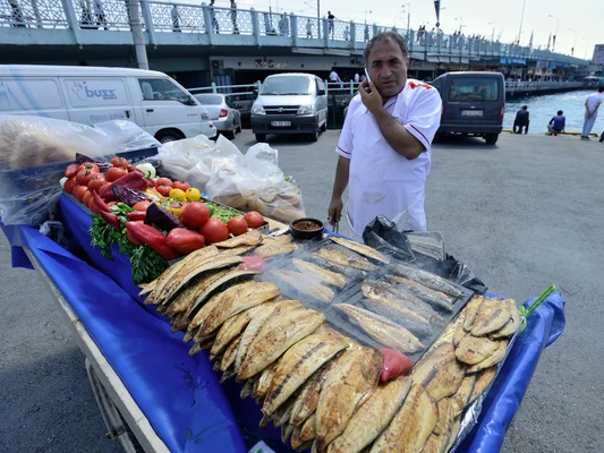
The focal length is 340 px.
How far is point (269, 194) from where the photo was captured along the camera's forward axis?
295 centimetres

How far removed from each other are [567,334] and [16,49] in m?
19.1

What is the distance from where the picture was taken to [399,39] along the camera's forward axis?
2.14m

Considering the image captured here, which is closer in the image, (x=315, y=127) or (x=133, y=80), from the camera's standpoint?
(x=133, y=80)

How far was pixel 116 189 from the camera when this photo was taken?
2419 millimetres

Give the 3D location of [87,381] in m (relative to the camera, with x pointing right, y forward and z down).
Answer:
(-1.66, 2.69, 1.20)

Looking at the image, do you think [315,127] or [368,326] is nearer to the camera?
[368,326]

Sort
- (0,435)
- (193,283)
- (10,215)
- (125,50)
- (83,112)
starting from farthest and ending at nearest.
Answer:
(125,50)
(83,112)
(10,215)
(0,435)
(193,283)

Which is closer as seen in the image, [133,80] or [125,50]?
[133,80]

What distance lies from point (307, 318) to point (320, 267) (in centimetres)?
45

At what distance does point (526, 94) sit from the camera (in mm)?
54725

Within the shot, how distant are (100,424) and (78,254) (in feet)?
5.14

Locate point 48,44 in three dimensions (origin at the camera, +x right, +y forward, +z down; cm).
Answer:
(-946, 1294, -678)

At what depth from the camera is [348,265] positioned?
1.64 m

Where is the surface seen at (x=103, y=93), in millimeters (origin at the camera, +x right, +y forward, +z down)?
(-4490, 7842, -3019)

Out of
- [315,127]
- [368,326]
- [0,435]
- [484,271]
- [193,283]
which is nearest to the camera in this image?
[368,326]

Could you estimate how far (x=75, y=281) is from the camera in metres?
2.11

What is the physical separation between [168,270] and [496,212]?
225 inches

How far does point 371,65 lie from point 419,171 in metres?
0.78

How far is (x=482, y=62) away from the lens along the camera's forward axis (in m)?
44.5

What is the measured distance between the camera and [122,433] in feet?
6.41

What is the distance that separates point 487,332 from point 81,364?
120 inches

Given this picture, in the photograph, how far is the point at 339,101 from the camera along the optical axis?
637 inches
